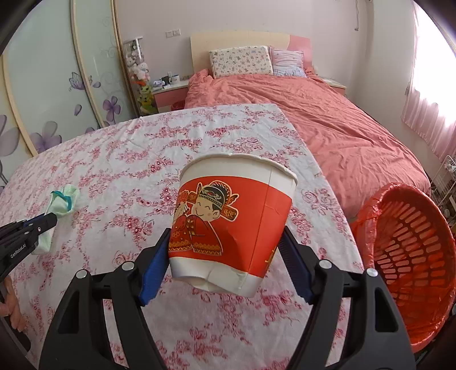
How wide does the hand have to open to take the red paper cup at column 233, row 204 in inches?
around 2.6 inches
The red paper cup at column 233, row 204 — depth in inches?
around 3.6 inches
